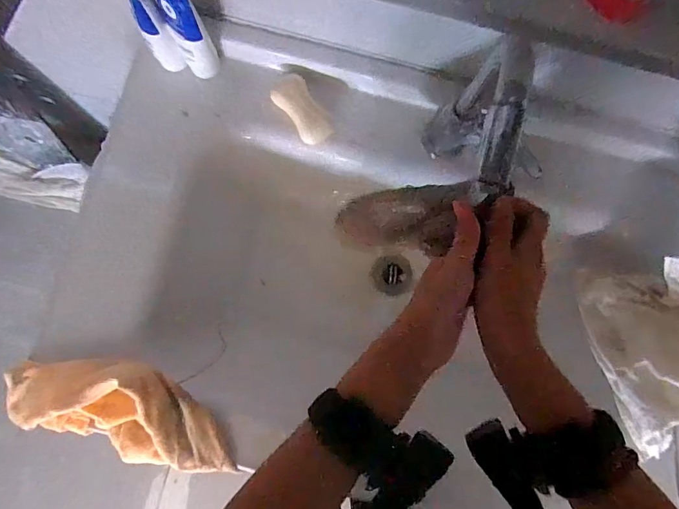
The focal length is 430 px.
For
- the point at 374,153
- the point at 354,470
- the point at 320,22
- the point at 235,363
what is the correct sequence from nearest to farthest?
the point at 354,470 → the point at 320,22 → the point at 374,153 → the point at 235,363

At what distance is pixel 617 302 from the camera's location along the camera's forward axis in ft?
1.720

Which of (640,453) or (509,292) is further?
(640,453)

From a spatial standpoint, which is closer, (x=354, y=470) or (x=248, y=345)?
(x=354, y=470)

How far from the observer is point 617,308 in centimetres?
52.2

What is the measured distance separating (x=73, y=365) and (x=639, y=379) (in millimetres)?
609

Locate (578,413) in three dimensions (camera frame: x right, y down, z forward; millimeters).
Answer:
(164, 110, 296)

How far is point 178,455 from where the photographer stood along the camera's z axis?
48.3 centimetres

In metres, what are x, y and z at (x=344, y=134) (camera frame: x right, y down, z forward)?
(0.006, -0.153, 0.555)

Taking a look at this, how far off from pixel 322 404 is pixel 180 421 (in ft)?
0.848

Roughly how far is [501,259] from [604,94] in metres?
0.328

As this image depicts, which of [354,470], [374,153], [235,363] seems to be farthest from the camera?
[235,363]

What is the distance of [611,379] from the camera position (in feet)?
1.640

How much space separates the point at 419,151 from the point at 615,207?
10.40 inches

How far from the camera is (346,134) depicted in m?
0.555

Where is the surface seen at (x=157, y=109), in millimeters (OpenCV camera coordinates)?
(-228, -182, 542)

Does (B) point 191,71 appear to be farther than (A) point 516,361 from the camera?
Yes

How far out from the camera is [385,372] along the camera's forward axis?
315mm

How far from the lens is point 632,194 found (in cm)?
54.6

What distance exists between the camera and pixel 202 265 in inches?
23.84

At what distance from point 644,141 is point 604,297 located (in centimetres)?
19.5

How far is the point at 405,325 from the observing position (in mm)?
319

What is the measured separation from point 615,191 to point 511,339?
1.165ft
